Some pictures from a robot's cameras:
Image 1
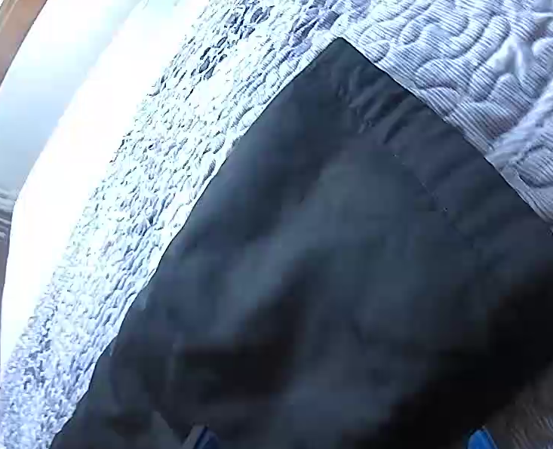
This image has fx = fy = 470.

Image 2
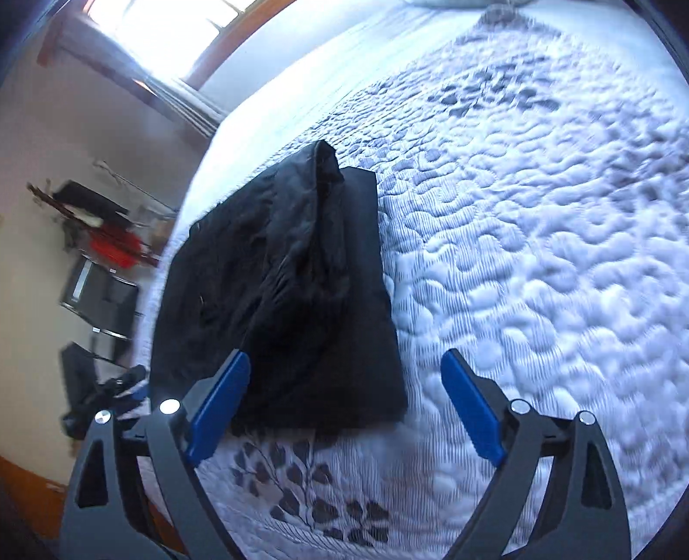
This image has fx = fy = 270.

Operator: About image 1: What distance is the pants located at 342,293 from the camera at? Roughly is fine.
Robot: I'd estimate 180 mm.
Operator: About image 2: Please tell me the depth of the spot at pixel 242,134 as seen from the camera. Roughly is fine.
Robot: Estimated at 795 mm.
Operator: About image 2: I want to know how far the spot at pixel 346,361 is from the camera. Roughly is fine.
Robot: Maybe 158 mm.
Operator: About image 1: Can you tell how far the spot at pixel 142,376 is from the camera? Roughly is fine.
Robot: The depth is 275 mm.
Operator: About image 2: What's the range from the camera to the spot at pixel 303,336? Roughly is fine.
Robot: The camera is 166 mm from the spot at pixel 303,336.
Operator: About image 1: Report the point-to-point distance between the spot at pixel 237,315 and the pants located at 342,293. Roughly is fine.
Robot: Best guess: 68 mm.
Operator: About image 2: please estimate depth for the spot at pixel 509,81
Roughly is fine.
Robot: About 189 mm from the camera.
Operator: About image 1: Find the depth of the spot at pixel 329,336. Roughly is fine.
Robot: About 180 mm.
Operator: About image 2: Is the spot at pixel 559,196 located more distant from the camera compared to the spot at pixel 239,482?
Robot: no
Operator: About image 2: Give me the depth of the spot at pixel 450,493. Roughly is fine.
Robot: The spot at pixel 450,493 sits about 107 mm away.
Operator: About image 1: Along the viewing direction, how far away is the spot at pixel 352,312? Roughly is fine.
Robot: I'd say 173 mm.
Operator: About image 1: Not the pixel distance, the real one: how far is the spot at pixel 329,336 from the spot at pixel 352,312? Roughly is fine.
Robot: Just about 15 mm.
